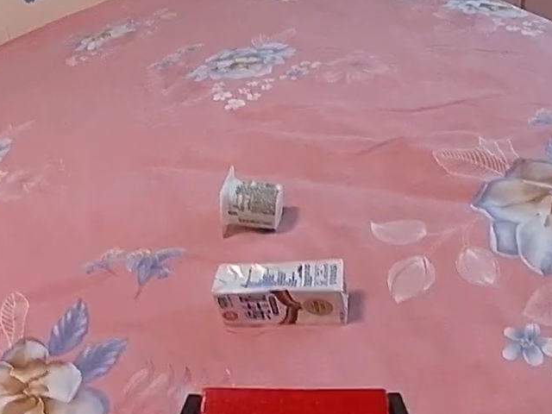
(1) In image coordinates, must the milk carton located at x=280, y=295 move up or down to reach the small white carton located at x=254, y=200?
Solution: up
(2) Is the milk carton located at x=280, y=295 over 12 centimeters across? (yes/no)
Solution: no
